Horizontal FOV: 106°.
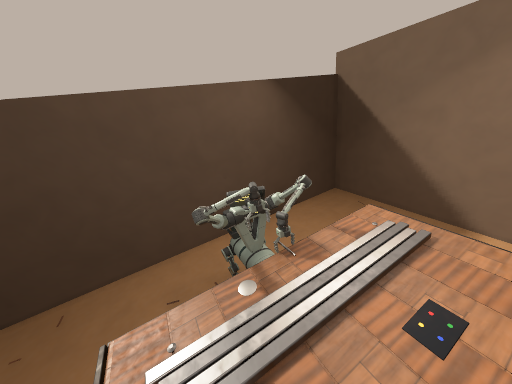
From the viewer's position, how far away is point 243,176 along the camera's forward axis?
110.64 inches

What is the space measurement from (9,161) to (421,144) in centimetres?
428.7

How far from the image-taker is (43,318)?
1.995 meters

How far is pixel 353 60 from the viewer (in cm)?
288.0

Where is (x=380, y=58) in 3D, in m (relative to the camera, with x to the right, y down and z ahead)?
(1.648, -1.767, 2.580)

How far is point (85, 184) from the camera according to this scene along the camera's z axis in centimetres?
194.4

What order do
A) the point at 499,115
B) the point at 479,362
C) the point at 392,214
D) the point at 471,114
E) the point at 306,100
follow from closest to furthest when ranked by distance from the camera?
1. the point at 479,362
2. the point at 392,214
3. the point at 499,115
4. the point at 471,114
5. the point at 306,100

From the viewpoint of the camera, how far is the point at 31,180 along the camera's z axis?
1747mm

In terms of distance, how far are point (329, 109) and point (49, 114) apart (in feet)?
11.416

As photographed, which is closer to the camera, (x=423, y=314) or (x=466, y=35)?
(x=423, y=314)

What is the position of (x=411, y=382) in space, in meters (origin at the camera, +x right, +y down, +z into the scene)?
(0.499, 0.612, 0.626)

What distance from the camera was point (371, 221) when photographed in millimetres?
1428

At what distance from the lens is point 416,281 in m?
0.945

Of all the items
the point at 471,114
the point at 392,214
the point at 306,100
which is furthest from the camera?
the point at 306,100

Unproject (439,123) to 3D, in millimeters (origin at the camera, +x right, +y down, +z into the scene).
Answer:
(2138, -798, 2272)

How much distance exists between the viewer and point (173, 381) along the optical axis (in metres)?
0.678

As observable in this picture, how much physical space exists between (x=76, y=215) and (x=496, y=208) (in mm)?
4396

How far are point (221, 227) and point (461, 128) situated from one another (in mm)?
2767

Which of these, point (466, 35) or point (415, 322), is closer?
point (415, 322)

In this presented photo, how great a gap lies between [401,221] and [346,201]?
2.049m

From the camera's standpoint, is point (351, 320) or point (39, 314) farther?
point (39, 314)

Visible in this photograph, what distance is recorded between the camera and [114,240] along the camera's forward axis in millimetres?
2214

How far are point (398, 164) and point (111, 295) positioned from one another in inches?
157.14
